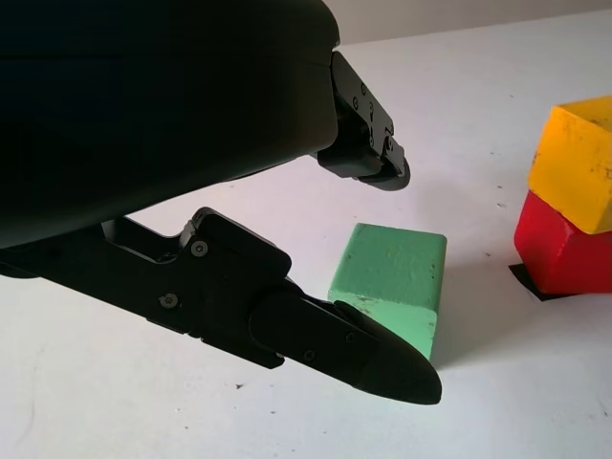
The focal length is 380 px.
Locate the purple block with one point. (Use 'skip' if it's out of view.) skip
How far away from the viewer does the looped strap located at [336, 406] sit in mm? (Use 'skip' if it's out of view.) skip
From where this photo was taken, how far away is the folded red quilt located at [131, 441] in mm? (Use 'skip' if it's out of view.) skip
